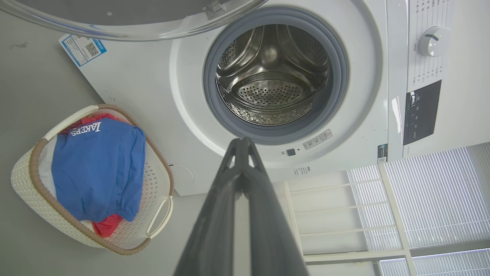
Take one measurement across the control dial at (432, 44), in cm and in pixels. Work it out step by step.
True size ≈ 5.7 cm
Endpoints: (431, 56), (436, 26)
Apparent size = √((436 - 431)² + (56 - 26)²) = 30 px
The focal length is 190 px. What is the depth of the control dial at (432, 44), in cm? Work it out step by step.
Depth = focal length · true size / apparent size = 190 · 5.7 / 30 = 36.1 cm
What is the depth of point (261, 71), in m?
0.81
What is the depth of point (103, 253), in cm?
45.6
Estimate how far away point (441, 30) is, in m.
0.34
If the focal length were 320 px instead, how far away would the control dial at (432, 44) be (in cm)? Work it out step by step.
Depth = focal length · true size / apparent size = 320 · 5.7 / 30 = 60.8 cm
